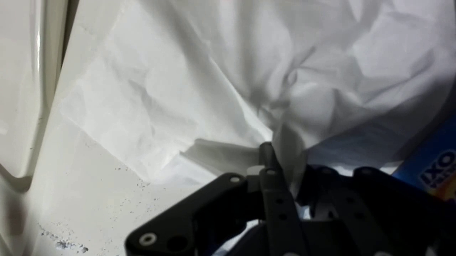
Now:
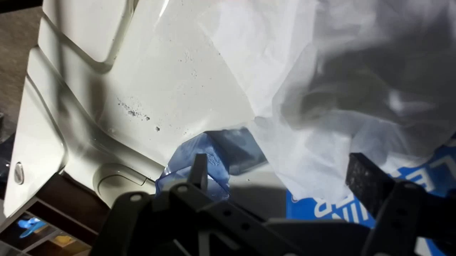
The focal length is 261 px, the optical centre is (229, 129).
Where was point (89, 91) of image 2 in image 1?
[7, 216]
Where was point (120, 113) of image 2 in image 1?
[45, 245]
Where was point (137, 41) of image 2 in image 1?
[58, 149]
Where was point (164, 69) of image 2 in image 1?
[98, 182]
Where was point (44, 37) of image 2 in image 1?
out of view
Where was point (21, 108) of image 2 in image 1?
out of view
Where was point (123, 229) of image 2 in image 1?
on the gripper
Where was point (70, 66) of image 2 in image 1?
out of view
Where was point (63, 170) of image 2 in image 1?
out of view
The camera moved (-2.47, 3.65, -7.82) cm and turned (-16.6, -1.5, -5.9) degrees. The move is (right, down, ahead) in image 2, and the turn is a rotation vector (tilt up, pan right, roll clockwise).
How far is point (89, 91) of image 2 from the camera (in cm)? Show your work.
Same point in image 1: (7, 216)
Lens distortion: small
Without the rotation = (7, 216) rotated by (16.6, 1.5, 5.9) degrees = (23, 115)
Parallax in x = 23 − 89 = -66 px
Pixels from centre = 23 − 229 = -206 px
Depth = (focal length × move right − pixels from centre × move ahead) / parallax = (261 × (-2.47) − (-206) × (-7.82)) / (-66) = (-644.67 − 1610.92) / (-66) = -2255.59 / (-66) = 34.2 cm
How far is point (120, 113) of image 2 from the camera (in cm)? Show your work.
Same point in image 1: (45, 245)
Lens distortion: small
Without the rotation = (45, 245) rotated by (16.6, 1.5, 5.9) degrees = (61, 145)
Parallax in x = 61 − 120 = -59 px
Pixels from centre = 61 − 229 = -168 px
Depth = (focal length × move right − pixels from centre × move ahead) / parallax = (261 × (-2.47) − (-168) × (-7.82)) / (-59) = (-644.67 − 1313.76) / (-59) = -1958.43 / (-59) = 33.2 cm
